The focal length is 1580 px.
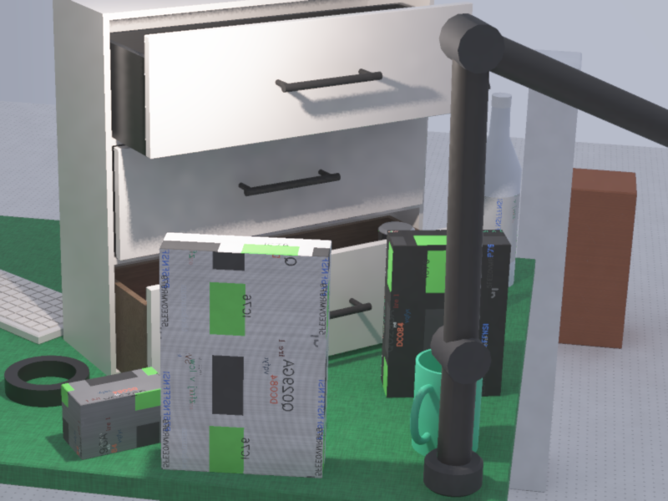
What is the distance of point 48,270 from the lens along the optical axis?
8.120 ft

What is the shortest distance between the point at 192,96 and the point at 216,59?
5.4 centimetres

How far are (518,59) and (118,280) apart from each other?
2.324ft

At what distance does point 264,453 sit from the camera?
1.852 m

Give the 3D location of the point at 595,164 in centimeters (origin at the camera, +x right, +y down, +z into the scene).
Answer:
(105.5, -34.5, 635.3)

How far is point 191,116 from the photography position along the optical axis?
1.930 metres

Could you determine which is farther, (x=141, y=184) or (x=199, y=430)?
(x=141, y=184)

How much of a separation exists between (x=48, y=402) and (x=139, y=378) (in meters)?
0.155

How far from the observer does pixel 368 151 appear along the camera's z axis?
7.255 feet

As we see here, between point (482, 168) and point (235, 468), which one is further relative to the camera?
point (235, 468)

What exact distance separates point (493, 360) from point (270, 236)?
45.7 cm

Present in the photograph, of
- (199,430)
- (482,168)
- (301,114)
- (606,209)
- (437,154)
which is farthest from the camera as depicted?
(437,154)

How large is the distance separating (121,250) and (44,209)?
3.685m

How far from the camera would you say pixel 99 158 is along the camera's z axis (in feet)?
6.607

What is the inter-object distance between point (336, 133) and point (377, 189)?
118mm

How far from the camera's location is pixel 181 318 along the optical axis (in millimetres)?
1800

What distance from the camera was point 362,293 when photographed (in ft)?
7.124

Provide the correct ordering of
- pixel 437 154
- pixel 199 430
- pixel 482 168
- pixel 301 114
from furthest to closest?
pixel 437 154, pixel 301 114, pixel 199 430, pixel 482 168

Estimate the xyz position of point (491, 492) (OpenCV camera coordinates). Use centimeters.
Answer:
(18.4, 28.2, 183.9)

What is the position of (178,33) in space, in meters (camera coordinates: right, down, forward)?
(-0.186, -0.259, 1.886)

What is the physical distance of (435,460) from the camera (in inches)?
72.22

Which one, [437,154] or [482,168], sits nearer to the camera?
[482,168]

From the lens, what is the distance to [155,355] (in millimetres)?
2012
